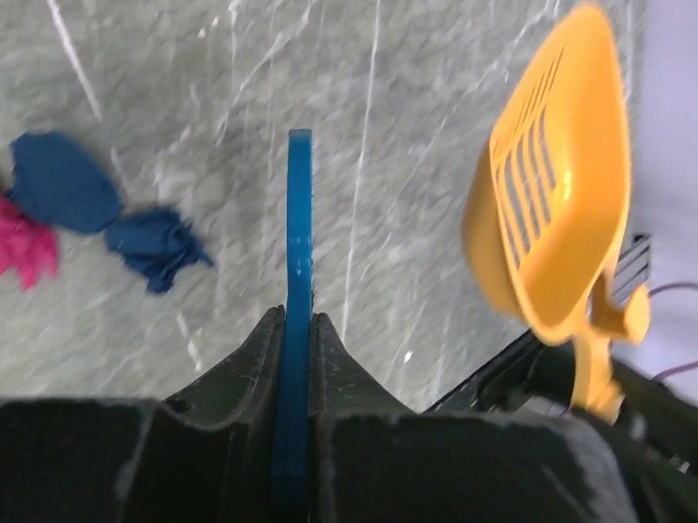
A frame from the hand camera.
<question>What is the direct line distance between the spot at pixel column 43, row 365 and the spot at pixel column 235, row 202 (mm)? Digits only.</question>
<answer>142</answer>
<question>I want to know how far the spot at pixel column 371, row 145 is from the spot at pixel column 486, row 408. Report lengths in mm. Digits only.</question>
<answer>324</answer>
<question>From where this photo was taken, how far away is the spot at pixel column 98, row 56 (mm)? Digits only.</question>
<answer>229</answer>
